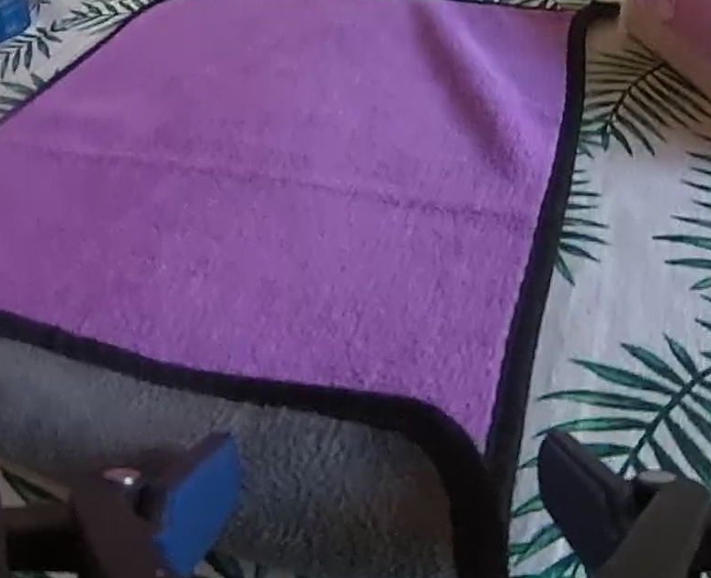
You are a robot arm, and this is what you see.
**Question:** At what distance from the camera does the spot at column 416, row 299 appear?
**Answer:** 20.5 cm

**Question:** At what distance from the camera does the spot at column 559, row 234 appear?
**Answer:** 21.9 cm

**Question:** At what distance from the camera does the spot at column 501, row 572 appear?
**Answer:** 12.6 cm

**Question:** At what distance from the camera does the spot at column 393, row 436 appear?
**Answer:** 15.0 cm

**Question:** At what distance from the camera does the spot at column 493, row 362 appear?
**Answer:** 18.7 cm

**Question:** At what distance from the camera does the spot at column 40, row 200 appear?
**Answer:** 26.3 cm

